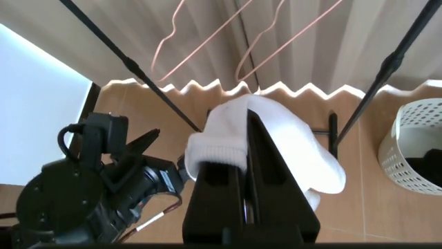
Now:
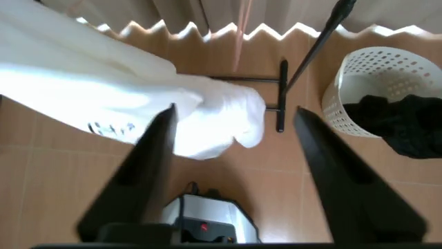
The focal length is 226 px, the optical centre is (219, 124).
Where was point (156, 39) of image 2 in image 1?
[211, 95]
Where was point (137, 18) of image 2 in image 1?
[198, 78]
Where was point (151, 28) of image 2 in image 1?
[207, 85]
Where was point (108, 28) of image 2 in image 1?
[173, 87]
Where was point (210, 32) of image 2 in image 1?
[259, 89]
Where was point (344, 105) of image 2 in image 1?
[407, 158]
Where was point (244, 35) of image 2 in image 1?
[292, 93]
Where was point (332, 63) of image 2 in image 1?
[385, 116]
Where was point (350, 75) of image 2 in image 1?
[408, 127]
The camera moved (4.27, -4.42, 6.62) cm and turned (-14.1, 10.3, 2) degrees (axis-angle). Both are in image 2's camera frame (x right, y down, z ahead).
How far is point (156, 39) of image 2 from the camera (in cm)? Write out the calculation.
Match in image 1: (211, 95)
Lens distortion: small
Corrected for the turn = (211, 95) rotated by (14.1, -10.3, -2) degrees = (165, 35)
Parallax in x = 165 - 156 = 9 px, too small to triangulate
Depth: about 138.5 cm
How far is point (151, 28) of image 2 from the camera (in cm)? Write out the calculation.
Match in image 1: (207, 85)
Lens distortion: small
Corrected for the turn = (207, 85) rotated by (14.1, -10.3, -2) degrees = (160, 23)
Parallax in x = 160 - 151 = 9 px, too small to triangulate
Depth: about 138.7 cm
